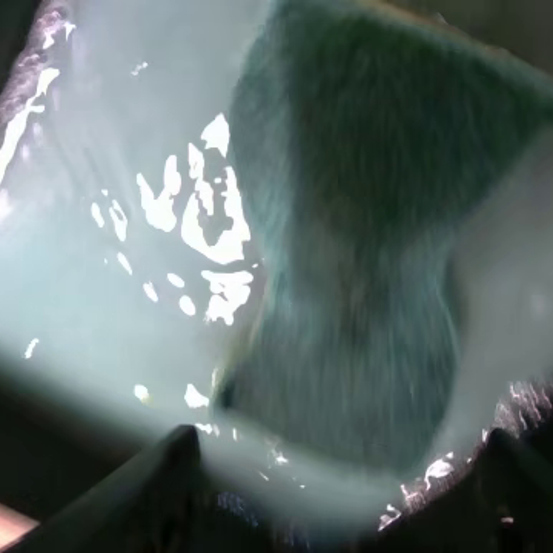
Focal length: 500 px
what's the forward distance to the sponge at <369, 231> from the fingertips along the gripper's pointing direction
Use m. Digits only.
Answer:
0.043
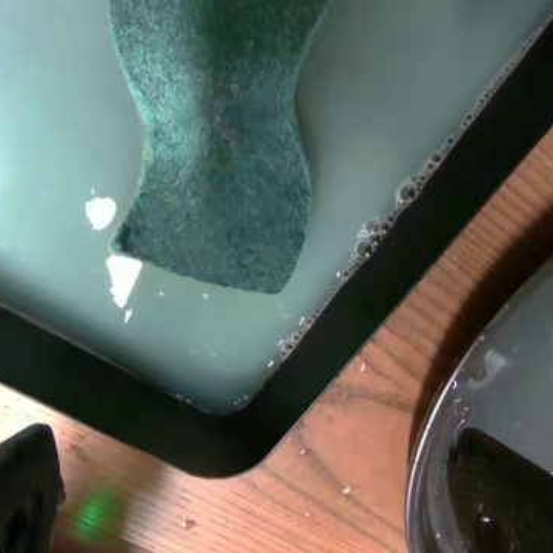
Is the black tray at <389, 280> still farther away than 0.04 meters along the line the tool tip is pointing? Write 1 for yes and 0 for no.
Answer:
1
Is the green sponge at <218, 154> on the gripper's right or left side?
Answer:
left
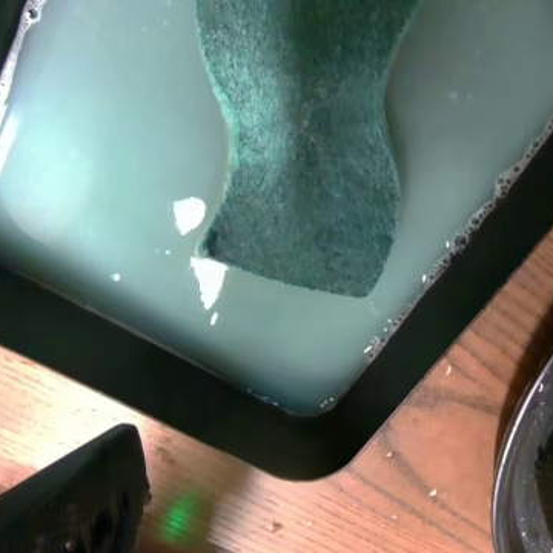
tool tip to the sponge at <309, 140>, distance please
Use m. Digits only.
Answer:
0.105
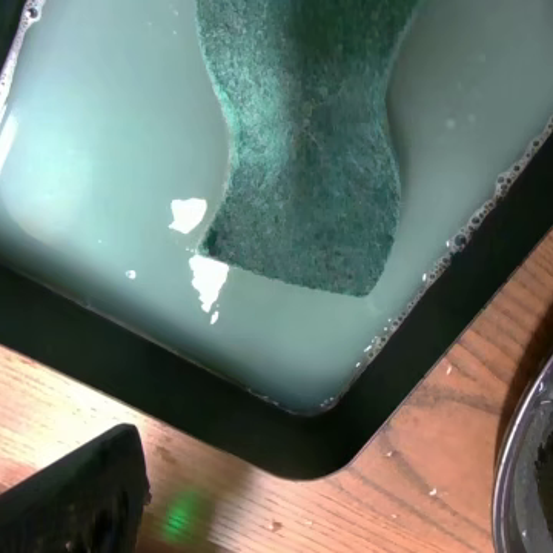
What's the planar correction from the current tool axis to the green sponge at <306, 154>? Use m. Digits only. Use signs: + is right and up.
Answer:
[-0.011, 0.036]
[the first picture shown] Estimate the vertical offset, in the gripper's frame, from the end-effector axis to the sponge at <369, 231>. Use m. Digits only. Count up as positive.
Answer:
0.029
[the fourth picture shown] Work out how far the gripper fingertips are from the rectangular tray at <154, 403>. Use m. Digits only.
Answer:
0.135
